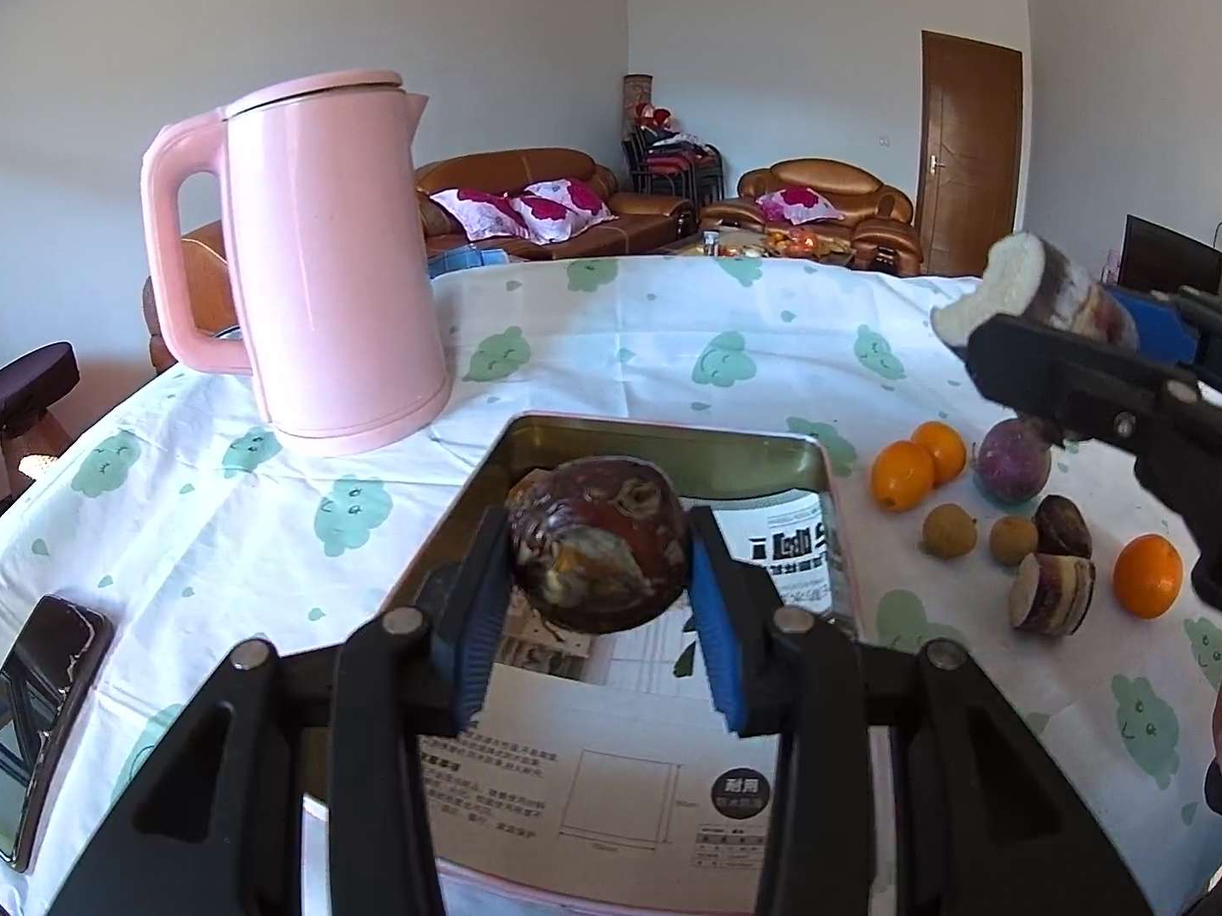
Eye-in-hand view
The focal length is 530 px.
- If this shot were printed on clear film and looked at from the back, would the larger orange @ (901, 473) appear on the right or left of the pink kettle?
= left
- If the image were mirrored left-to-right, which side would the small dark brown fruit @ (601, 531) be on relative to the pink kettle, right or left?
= left
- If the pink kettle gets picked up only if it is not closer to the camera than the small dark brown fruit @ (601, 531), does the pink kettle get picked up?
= yes
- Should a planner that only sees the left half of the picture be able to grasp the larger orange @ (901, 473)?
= no
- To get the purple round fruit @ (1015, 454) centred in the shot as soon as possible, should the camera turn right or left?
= right
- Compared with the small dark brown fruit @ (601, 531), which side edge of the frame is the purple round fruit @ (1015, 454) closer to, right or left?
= right
